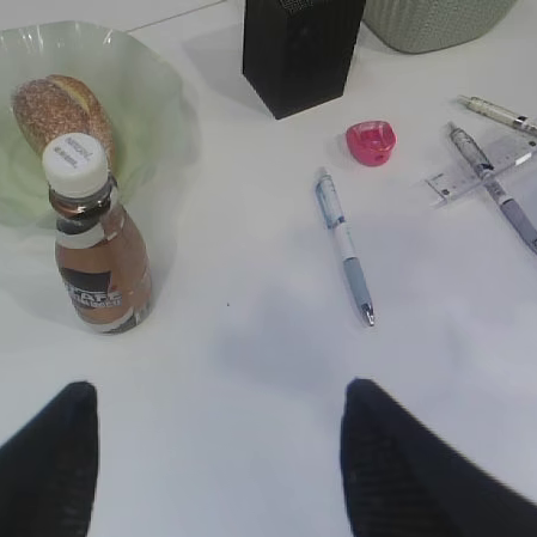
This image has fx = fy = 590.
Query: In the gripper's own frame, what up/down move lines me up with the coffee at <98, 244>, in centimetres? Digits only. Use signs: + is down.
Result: 3.7
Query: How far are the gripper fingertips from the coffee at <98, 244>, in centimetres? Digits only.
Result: 23.3
